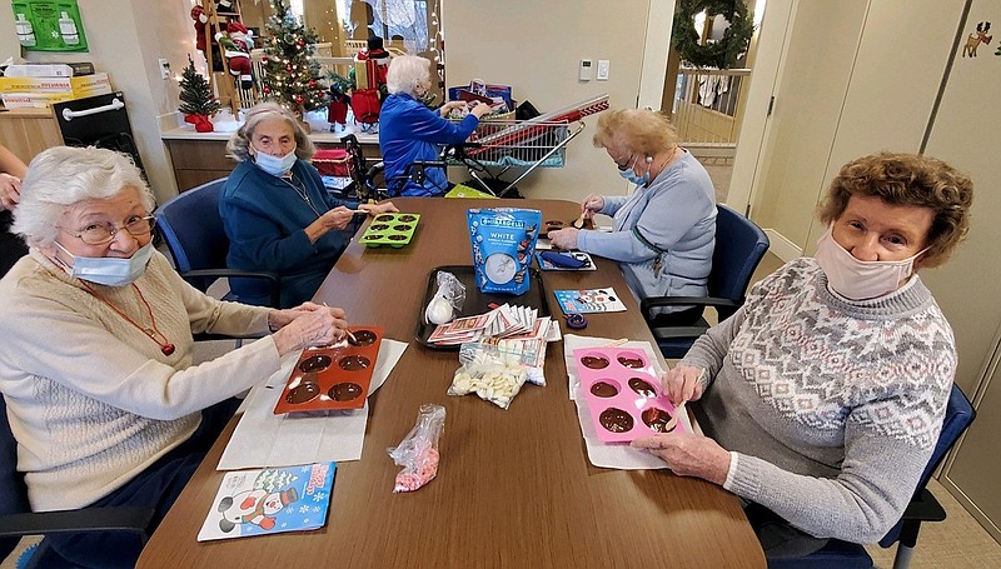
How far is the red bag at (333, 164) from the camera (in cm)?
336.5
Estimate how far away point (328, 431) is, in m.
0.991
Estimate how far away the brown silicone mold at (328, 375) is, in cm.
111.2
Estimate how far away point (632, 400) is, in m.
1.102
